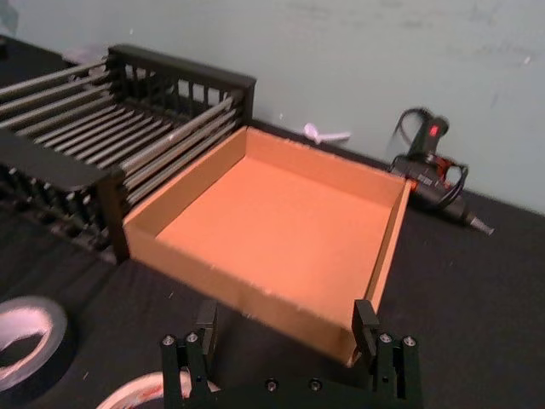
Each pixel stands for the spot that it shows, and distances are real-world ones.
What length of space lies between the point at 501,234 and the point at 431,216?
0.07 metres

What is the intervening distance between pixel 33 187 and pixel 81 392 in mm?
201

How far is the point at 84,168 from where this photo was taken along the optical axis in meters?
0.23

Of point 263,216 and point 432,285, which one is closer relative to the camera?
point 432,285

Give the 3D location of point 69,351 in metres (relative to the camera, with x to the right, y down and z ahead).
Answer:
(-0.128, 0.089, 0.208)

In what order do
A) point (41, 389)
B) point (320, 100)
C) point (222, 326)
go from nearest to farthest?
1. point (41, 389)
2. point (222, 326)
3. point (320, 100)

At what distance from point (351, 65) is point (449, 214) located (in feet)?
0.71

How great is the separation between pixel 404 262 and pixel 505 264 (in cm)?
10.3

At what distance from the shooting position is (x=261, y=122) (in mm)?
511

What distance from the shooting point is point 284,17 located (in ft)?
1.39

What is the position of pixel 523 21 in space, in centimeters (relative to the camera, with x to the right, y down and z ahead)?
(24.1, -18.2, 32.2)

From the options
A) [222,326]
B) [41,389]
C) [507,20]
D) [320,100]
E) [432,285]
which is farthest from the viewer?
[320,100]

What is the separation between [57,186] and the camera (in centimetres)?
21.2

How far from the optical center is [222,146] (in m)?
0.36

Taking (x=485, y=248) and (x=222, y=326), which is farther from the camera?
(x=485, y=248)

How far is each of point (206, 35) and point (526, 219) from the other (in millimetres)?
486

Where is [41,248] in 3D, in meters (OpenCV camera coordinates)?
(-0.198, 0.033, 0.282)

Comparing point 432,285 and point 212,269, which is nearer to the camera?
point 212,269

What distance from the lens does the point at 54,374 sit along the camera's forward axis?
19.6cm

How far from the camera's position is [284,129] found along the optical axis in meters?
0.50

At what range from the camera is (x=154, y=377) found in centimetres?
20.0

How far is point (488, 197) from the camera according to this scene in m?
0.41

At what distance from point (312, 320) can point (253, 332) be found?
4.9 centimetres
